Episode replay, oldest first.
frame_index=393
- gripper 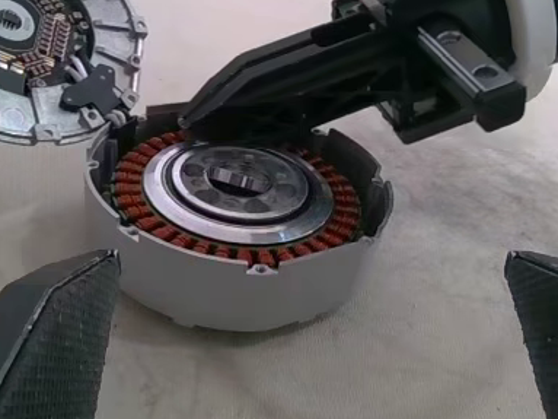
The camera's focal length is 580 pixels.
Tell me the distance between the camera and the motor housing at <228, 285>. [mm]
Approximately 150 mm.
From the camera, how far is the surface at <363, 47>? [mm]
Approximately 180 mm.
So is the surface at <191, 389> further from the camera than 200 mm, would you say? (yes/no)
No.
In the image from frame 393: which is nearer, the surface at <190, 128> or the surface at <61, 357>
The surface at <61, 357>.
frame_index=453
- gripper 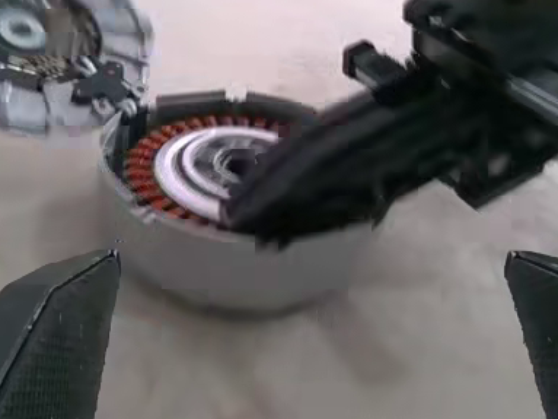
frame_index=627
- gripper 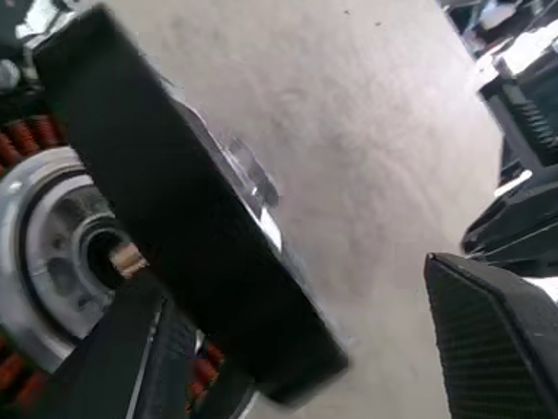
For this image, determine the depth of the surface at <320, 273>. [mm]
Approximately 239 mm.
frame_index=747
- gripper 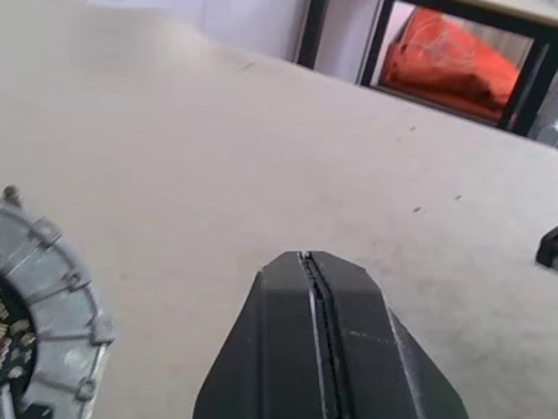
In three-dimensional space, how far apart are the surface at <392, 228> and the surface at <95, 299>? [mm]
Approximately 226 mm.
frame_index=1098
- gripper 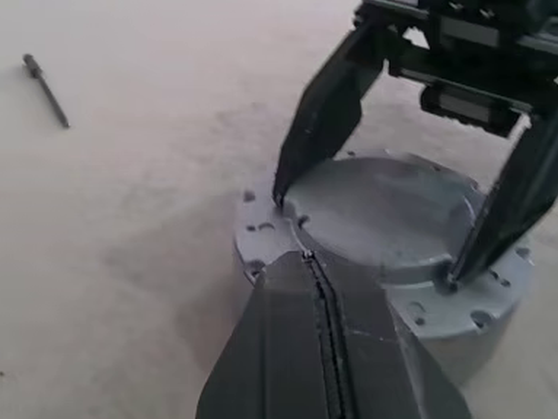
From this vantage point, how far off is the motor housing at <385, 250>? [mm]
Approximately 175 mm.
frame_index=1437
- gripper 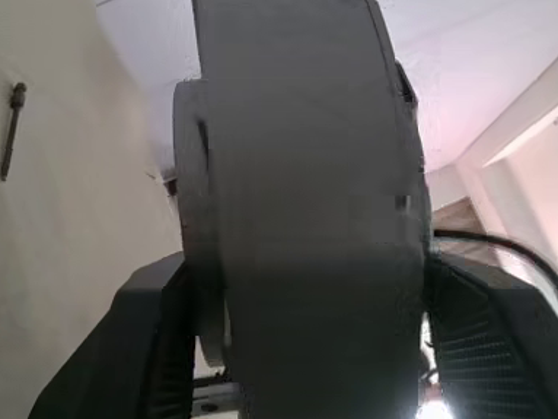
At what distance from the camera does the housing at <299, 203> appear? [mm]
Approximately 87 mm.
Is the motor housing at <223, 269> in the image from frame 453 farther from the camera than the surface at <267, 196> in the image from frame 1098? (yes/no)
No.
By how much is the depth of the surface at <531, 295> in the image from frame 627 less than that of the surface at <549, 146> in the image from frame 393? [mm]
228 mm.
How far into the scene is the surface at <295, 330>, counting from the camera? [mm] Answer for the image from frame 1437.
Approximately 89 mm.
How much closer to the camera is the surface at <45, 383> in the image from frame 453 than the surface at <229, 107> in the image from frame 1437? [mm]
24 mm.
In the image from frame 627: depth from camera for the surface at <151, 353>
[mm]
Approximately 71 mm.
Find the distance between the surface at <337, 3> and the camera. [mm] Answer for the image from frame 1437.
Approximately 102 mm.
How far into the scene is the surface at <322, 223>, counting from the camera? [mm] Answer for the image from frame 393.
Approximately 169 mm.
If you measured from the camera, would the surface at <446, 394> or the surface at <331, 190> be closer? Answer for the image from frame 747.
The surface at <446, 394>.
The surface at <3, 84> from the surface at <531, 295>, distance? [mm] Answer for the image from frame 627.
Approximately 115 mm.
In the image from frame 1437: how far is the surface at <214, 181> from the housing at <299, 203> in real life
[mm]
Approximately 13 mm.
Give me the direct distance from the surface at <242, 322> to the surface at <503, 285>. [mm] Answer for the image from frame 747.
Approximately 276 mm.
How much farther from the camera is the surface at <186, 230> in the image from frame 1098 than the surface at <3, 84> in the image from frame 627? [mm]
103 mm.
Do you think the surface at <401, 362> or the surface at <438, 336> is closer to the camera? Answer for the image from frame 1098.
The surface at <401, 362>.
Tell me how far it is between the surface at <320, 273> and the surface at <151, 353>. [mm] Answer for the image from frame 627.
Approximately 171 mm.
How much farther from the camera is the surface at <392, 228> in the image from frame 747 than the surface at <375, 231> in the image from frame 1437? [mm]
261 mm.
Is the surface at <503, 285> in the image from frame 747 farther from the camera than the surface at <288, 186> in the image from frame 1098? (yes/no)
Yes.
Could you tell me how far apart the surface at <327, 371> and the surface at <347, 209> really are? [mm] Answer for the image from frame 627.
Approximately 200 mm.
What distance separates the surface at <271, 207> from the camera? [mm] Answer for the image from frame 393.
Approximately 172 mm.
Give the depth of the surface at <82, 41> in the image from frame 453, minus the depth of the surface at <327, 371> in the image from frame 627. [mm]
109 mm.
